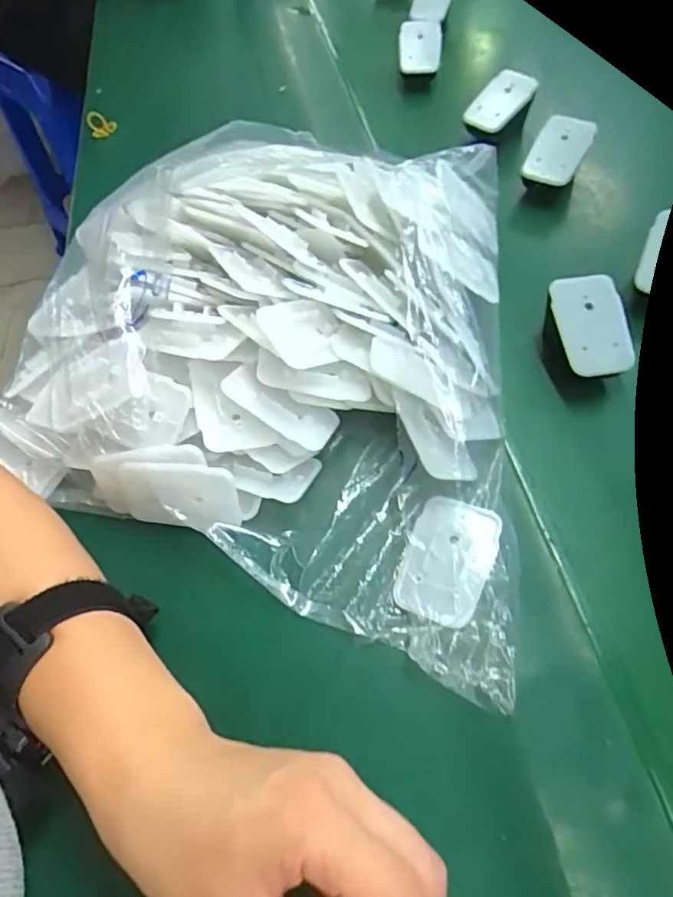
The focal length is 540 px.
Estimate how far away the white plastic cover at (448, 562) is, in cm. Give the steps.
Edge pixels: (471, 505), (426, 620)
Actual span: about 6.7 cm
Apparent span = sqrt((471 - 426)^2 + (620 - 505)^2) = 123 px
Distance from the camera = focal length * actual span / apparent span = 540 * 6.7 / 123 = 29.4 cm
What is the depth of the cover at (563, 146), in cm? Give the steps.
Edge pixels: (576, 118), (540, 184)
Actual span: about 6.2 cm
Apparent span = sqrt((576 - 540)^2 + (184 - 118)^2) = 75 px
Distance from the camera = focal length * actual span / apparent span = 540 * 6.2 / 75 = 44.6 cm
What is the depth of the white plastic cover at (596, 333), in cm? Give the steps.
Edge pixels: (578, 277), (604, 377)
Actual span: about 6.5 cm
Apparent span = sqrt((604 - 578)^2 + (377 - 277)^2) = 103 px
Distance from the camera = focal length * actual span / apparent span = 540 * 6.5 / 103 = 34.1 cm
